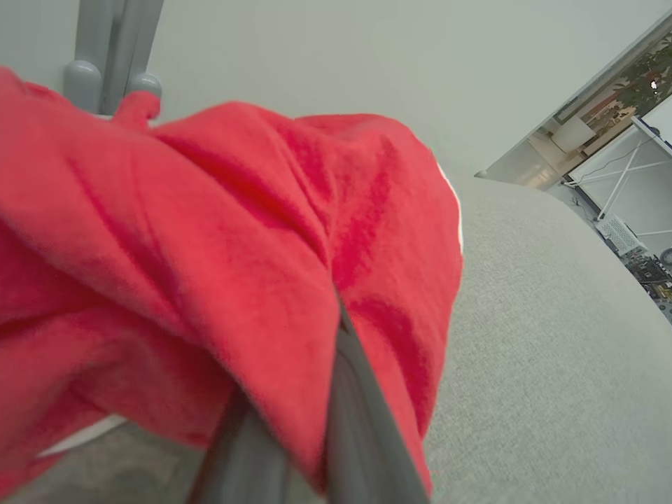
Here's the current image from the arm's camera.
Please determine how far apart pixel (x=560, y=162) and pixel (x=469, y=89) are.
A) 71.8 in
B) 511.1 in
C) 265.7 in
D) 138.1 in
D
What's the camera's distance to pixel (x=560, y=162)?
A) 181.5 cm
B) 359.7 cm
B
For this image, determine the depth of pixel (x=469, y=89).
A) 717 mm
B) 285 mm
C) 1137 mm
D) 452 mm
A
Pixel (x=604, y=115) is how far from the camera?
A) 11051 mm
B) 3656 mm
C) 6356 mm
B
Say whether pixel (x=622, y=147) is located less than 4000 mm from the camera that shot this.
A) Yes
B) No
A
